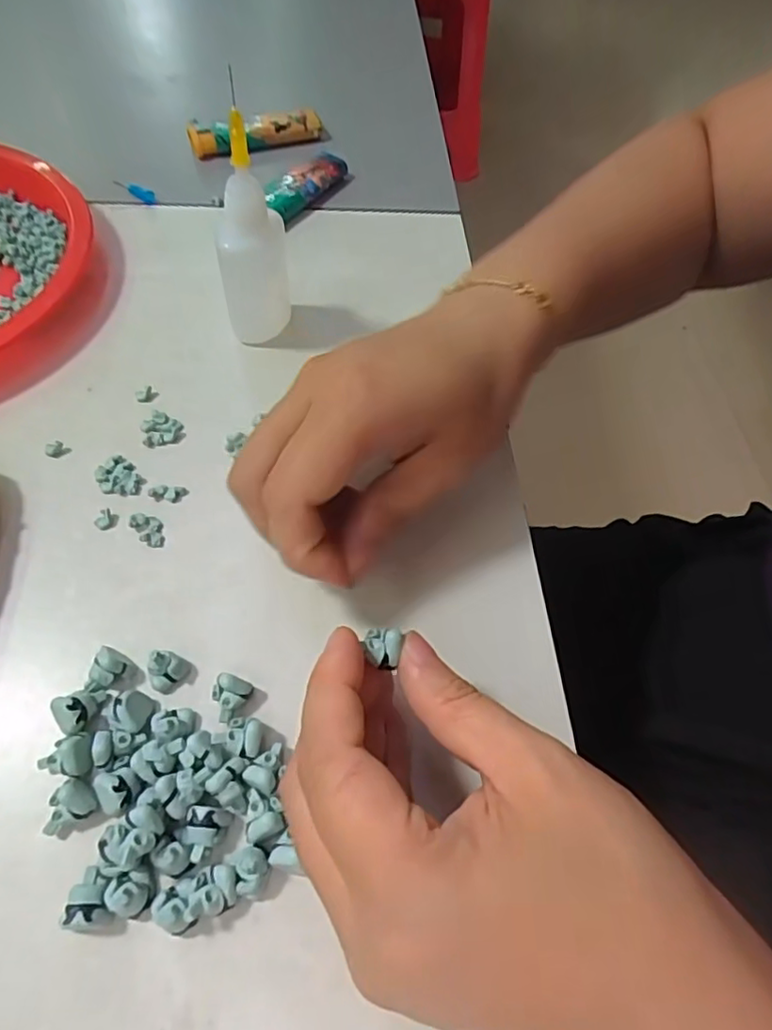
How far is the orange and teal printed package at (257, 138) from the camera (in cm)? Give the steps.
Opposite edges: (189, 142), (323, 125)
Physical size: about 8.1 cm
Size in pixels = sqrt((323 - 189)^2 + (142 - 125)^2) = 135 px
Focal length: about 580 px
Distance from the camera = focal length * physical size / size in pixels = 580 * 8.1 / 135 = 34.8 cm
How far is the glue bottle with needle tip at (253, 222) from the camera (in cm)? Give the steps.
Opposite edges: (230, 66), (257, 345)
Physical size: about 11.3 cm
Size in pixels = sqrt((257 - 230)^2 + (345 - 66)^2) = 280 px
Distance from the camera = focal length * physical size / size in pixels = 580 * 11.3 / 280 = 23.4 cm
